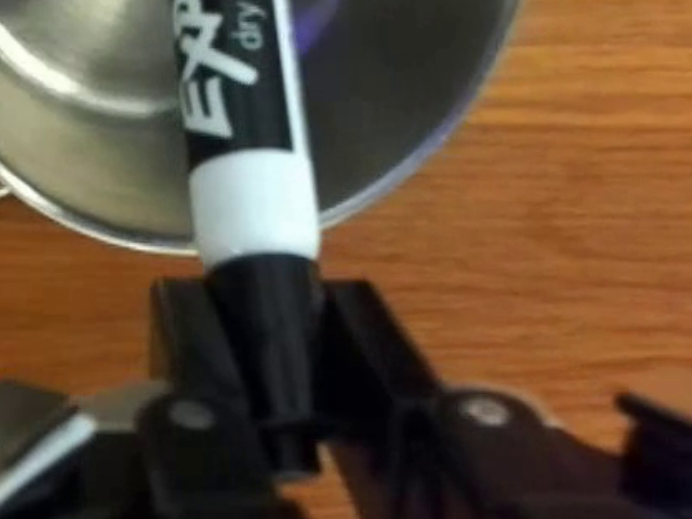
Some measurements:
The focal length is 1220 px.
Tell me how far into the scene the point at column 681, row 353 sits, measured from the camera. 30.7 cm
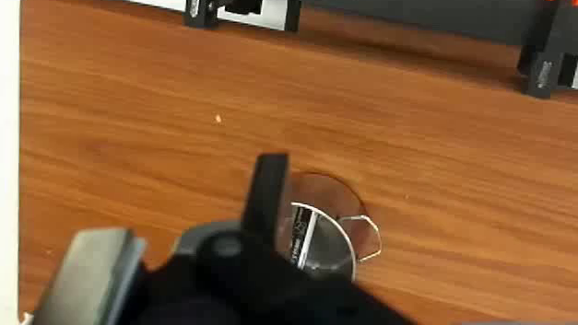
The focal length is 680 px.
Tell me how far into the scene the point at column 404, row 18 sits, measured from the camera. 48.9 cm
